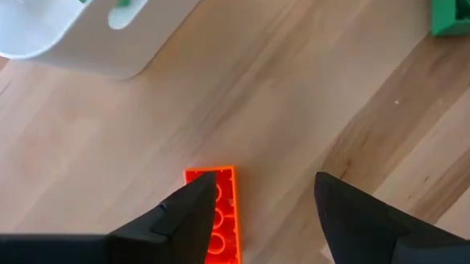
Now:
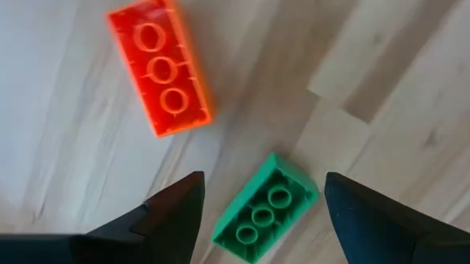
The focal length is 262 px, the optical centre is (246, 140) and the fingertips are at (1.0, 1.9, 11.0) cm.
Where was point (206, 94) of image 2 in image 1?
[240, 241]
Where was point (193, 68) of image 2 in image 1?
[236, 222]
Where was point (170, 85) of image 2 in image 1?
[215, 230]
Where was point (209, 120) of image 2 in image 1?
out of view
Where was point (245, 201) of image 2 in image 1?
out of view
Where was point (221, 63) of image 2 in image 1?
[257, 215]
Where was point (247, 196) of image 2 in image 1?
out of view
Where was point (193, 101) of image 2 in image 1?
[229, 247]
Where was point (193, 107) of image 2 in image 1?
[229, 251]
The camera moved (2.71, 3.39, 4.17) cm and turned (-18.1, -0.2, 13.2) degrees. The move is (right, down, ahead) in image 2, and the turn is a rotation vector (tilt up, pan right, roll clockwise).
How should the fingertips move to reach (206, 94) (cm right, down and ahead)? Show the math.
In image 1: (240, 241)
Lens distortion: small
With the camera's turn undone = (240, 241) rotated by (18.1, 0.2, -13.2) degrees = (254, 153)
Disparity in y = 153 - 94 = 59 px
Pixels from centre = 153 - 140 = 13 px
Depth = (focal length · move down - pixels from centre · move ahead) / disparity = (262 · 3.39 - 13 · 4.17) / 59 = (888.18 - 54.21) / 59 = 833.97 / 59 = 14.1 cm
Right of the camera = (x - centre x) · depth / focal length = (206 - 246) · 14.1 / 262 = -2.2 cm
Down from the camera = (y - centre y) · depth / focal length = (94 - 140) · 14.1 / 262 = -2.5 cm
From the fingertips = (right, down, depth) - fingertips = (-2.2, -2.5, 14.1) - (1.0, 1.9, 11.0) = (-3.2, -4.4, 3.1) cm
Would closing now pinch that exact spot? no
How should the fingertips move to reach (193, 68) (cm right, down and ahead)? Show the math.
In image 1: (236, 222)
Lens distortion: small
With the camera's turn undone = (236, 222) rotated by (18.1, 0.2, -13.2) degrees = (246, 137)
Disparity in y = 137 - 68 = 69 px
Pixels from centre = 137 - 140 = -3 px
Depth = (focal length · move down - pixels from centre · move ahead) / disparity = (262 · 3.39 - (-3) · 4.17) / 69 = (888.18 - (-12.51)) / 69 = 900.69 / 69 = 13.1 cm
Right of the camera = (x - centre x) · depth / focal length = (193 - 246) · 13.1 / 262 = -2.6 cm
Down from the camera = (y - centre y) · depth / focal length = (68 - 140) · 13.1 / 262 = -3.6 cm
From the fingertips = (right, down, depth) - fingertips = (-2.6, -3.6, 13.1) - (1.0, 1.9, 11.0) = (-3.6, -5.5, 2.1) cm
Would closing now pinch that exact spot? no
